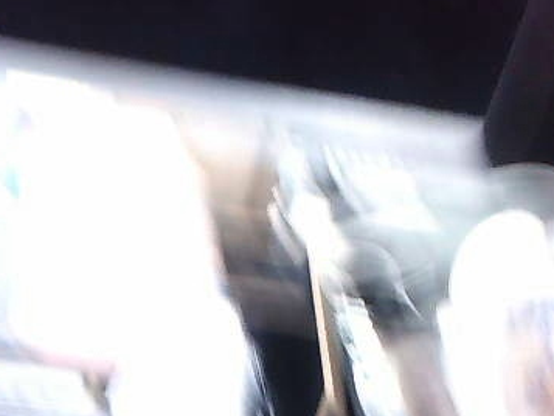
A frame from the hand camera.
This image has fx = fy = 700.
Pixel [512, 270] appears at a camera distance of 53.2 centimeters.
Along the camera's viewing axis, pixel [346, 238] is 58.7 centimeters out.
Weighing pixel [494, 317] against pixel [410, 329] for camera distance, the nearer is pixel [494, 317].
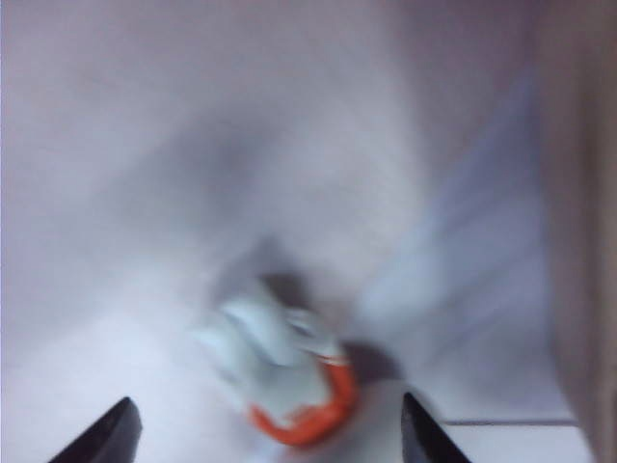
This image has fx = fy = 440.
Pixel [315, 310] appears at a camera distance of 13.8 centimeters.
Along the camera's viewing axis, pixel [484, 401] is 15.5 centimeters out.
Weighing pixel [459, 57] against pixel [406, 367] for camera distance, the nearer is pixel [459, 57].
